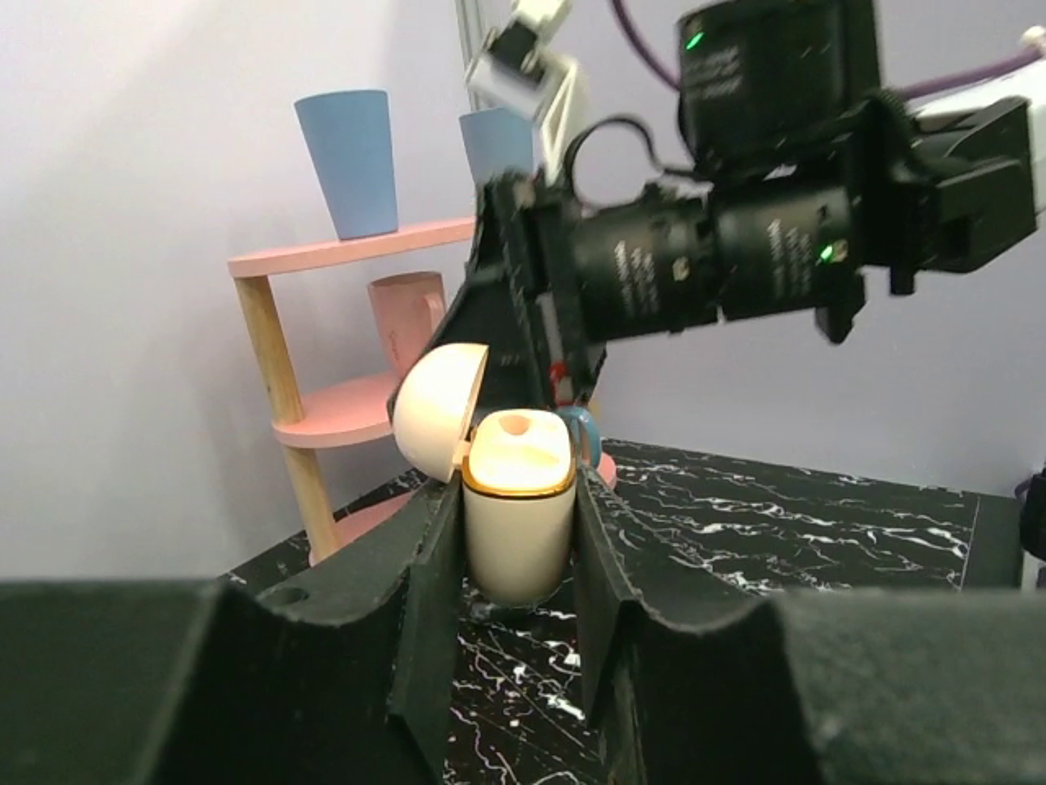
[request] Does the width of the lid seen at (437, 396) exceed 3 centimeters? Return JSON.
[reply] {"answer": false}
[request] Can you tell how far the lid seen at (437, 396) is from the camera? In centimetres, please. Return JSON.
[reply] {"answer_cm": 12.2}
